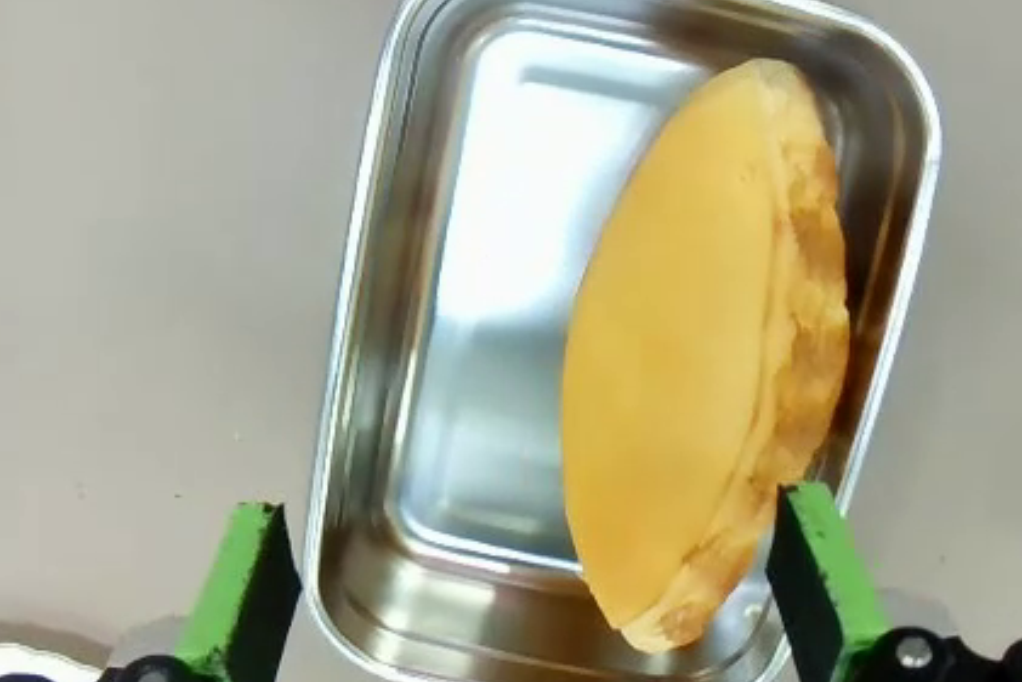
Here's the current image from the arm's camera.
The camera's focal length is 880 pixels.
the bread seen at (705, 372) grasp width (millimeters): 69
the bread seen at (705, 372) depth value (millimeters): 193
